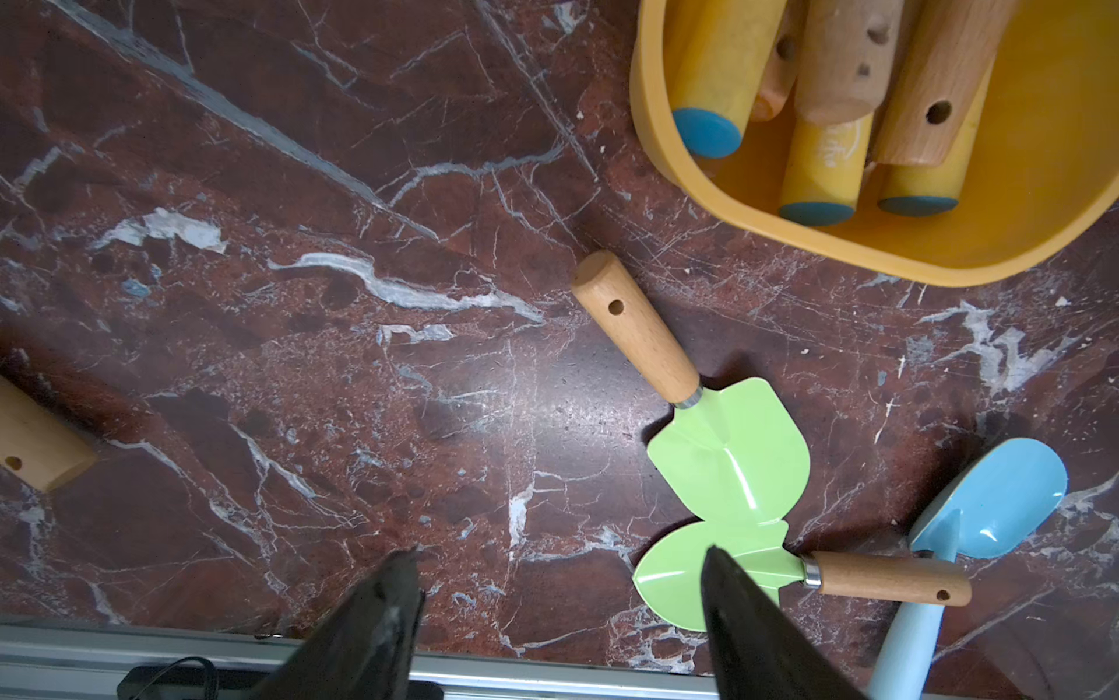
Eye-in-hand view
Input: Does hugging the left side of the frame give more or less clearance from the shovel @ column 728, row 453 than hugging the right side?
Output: more
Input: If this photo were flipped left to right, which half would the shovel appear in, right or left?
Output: left
